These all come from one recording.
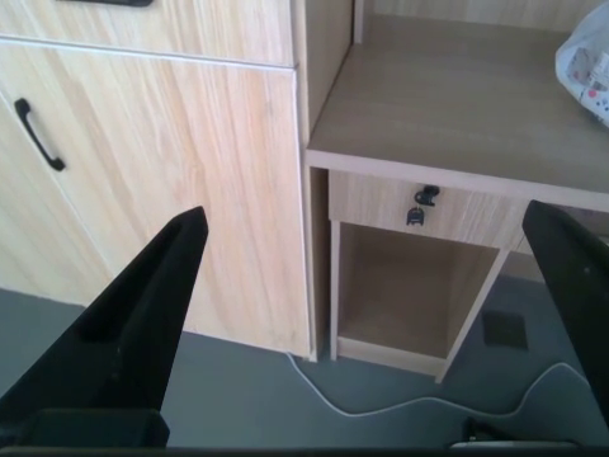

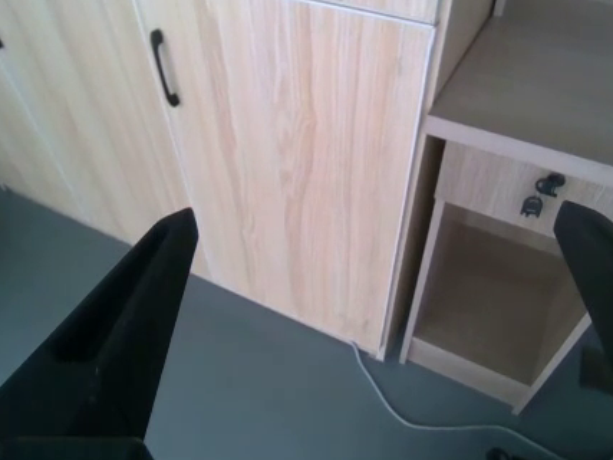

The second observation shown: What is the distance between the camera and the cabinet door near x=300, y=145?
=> 72.3 cm
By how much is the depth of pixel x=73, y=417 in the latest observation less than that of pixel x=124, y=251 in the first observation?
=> 76.4 cm
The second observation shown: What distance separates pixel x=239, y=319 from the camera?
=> 118.0 cm
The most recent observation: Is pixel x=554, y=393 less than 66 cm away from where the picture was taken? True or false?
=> False
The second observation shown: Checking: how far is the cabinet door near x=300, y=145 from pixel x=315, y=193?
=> 9.2 cm
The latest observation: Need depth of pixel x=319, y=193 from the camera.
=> 77.5 cm
